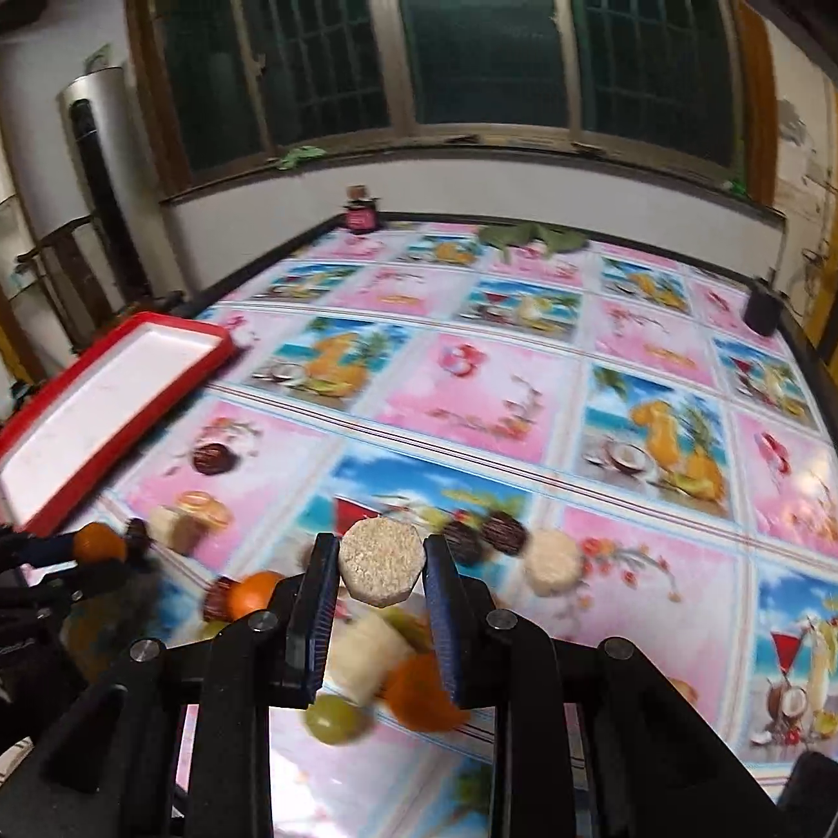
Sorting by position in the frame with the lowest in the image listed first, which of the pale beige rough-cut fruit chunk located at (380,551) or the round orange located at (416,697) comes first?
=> the round orange
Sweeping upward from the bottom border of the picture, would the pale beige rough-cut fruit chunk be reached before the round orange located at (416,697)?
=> no
